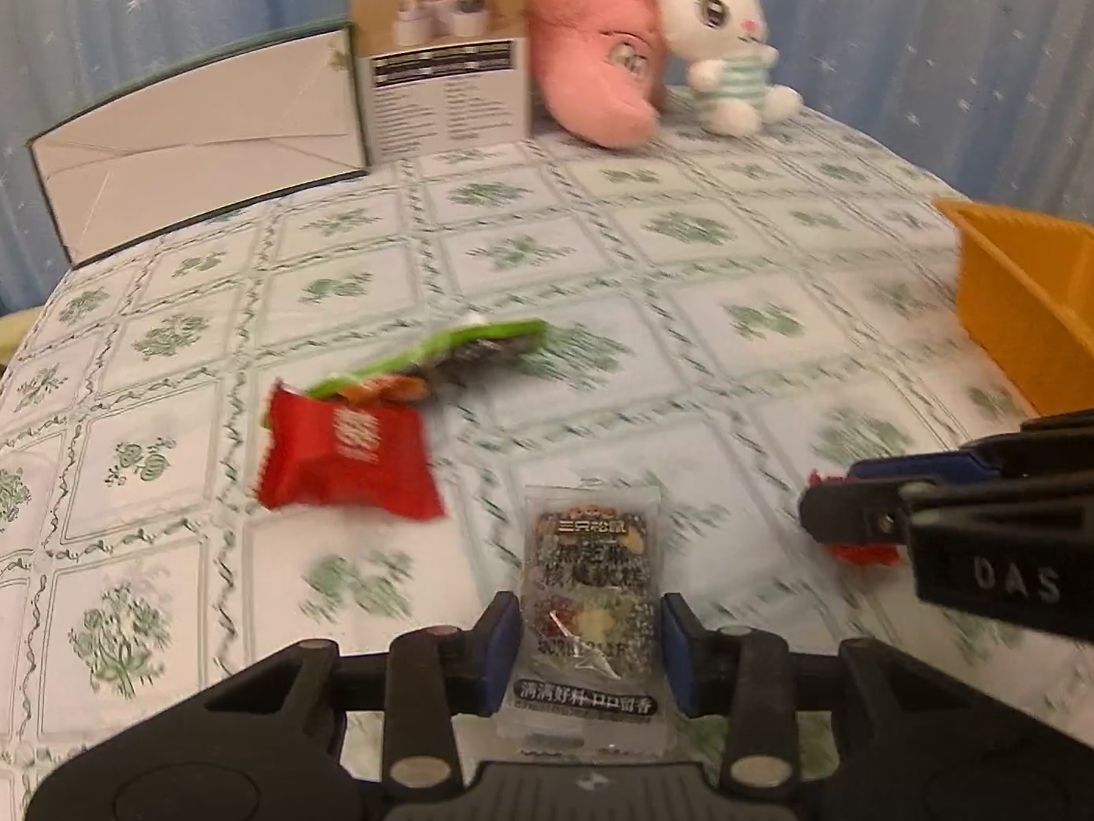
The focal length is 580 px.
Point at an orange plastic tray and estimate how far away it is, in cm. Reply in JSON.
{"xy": [1075, 325], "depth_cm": 19.0}
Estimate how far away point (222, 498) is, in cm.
19.0
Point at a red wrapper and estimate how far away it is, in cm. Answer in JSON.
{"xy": [332, 455], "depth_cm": 16.7}
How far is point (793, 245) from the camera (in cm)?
31.8
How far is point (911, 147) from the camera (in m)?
0.706
